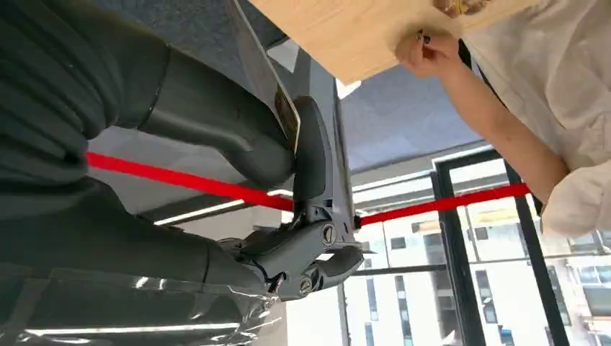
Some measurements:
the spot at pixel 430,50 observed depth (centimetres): 48.6
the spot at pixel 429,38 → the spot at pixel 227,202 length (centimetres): 358.2
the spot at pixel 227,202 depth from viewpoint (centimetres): 382.2
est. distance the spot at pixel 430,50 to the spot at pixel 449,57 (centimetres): 3.2
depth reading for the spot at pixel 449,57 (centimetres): 48.1
